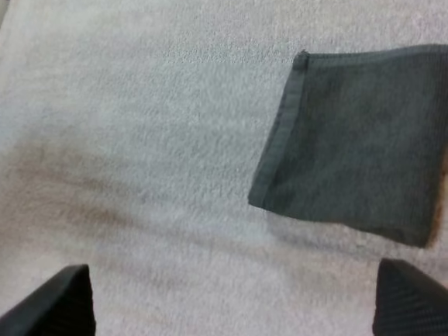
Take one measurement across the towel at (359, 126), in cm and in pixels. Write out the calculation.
Actual span ≈ 15.3 cm
Edge pixels: (337, 222), (377, 52)
Span in pixels = √((377 − 337)² + (222 − 52)²) = 175 px
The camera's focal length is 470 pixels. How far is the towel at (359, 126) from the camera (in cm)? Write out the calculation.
Distance = focal length × actual span ÷ span in pixels = 470 × 15.3 ÷ 175 = 41.1 cm
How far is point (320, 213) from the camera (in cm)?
40.0
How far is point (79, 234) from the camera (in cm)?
54.3
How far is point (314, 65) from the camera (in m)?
0.442
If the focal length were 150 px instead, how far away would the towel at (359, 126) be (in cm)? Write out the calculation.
Distance = focal length × actual span ÷ span in pixels = 150 × 15.3 ÷ 175 = 13.1 cm
